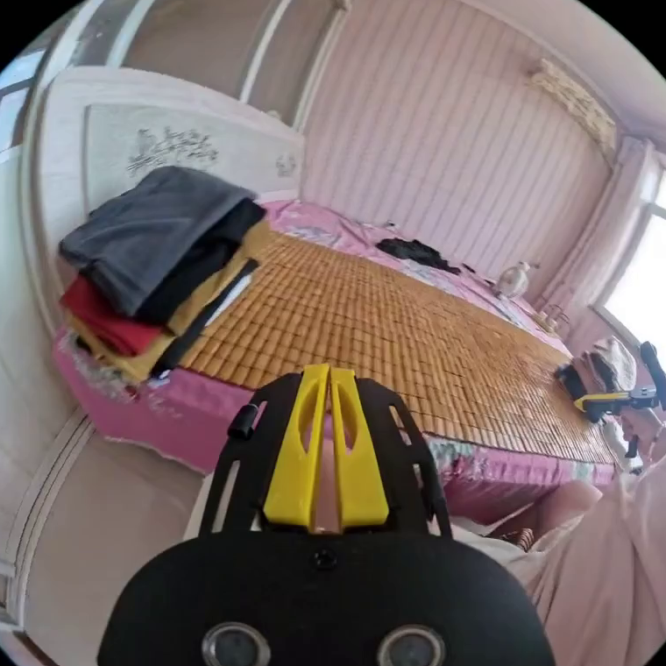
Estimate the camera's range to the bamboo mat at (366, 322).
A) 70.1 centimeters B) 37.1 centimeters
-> A) 70.1 centimeters
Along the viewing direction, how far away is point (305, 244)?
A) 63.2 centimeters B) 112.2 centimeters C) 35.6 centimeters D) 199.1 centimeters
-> B) 112.2 centimeters
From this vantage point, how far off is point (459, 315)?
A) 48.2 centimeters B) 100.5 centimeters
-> B) 100.5 centimeters
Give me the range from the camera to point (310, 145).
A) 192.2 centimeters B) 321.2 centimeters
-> A) 192.2 centimeters
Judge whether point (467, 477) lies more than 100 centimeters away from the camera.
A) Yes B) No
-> B) No
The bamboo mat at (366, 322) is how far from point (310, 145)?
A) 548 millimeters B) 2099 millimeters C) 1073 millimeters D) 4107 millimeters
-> B) 2099 millimeters
